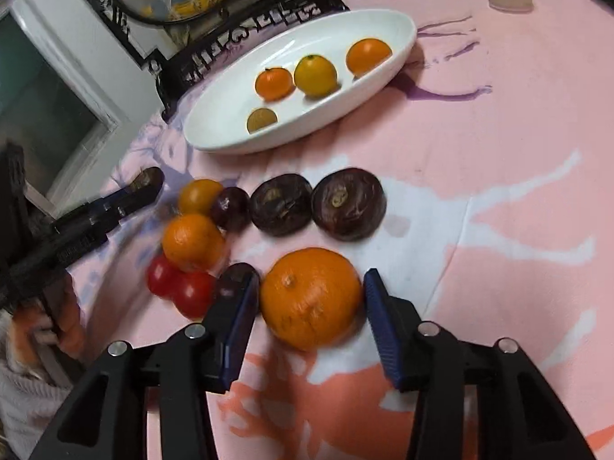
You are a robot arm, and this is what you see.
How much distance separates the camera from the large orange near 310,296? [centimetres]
10.2 centimetres
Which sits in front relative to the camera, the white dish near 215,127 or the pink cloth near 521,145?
the pink cloth
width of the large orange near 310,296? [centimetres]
4.3 centimetres
